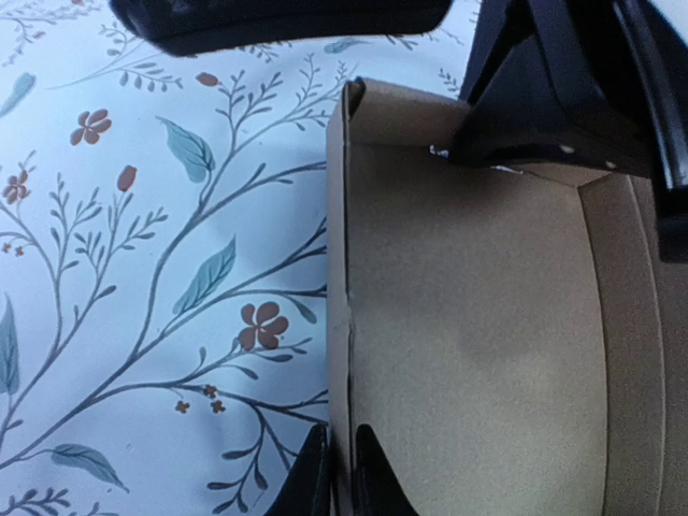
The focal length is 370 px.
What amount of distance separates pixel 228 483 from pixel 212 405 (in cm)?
2.4

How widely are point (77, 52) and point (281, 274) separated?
5.26 inches

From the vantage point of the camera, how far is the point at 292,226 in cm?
11.6

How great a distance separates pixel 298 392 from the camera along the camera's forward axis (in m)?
0.10

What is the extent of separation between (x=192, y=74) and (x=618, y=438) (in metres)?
0.24

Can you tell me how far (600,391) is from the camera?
0.13 m

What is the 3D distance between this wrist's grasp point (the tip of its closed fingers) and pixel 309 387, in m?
0.02

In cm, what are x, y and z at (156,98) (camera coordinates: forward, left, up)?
(11.7, 6.9, 5.7)

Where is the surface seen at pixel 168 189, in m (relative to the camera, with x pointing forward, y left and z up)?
(0.109, 0.056, 0.020)

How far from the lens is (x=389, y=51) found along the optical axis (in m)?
0.15

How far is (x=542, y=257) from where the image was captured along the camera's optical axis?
0.13 m

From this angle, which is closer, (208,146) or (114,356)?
(114,356)

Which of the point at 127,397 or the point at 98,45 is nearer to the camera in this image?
the point at 127,397

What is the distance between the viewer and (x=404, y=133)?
4.60 inches

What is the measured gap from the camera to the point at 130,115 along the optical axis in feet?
0.37

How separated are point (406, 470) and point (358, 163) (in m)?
0.10

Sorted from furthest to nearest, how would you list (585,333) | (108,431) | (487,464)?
(585,333) > (487,464) > (108,431)

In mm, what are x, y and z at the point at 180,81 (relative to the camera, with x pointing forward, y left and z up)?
(121, 62, 65)

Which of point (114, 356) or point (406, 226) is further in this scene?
point (406, 226)

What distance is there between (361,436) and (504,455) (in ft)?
0.21

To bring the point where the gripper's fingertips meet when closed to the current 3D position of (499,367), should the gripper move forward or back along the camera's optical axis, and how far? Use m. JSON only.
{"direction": "forward", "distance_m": 0.023}

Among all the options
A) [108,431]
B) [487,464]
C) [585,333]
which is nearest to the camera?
[108,431]

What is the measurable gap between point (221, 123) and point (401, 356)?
9.9 centimetres

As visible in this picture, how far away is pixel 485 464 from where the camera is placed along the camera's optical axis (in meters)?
0.11

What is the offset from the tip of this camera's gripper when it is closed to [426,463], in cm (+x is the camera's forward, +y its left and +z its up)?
(0.9, -2.7, -1.5)

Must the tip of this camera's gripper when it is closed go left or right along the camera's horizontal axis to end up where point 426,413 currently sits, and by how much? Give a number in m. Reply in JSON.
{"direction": "right", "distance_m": 0.026}

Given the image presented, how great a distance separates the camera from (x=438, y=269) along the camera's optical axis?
118mm
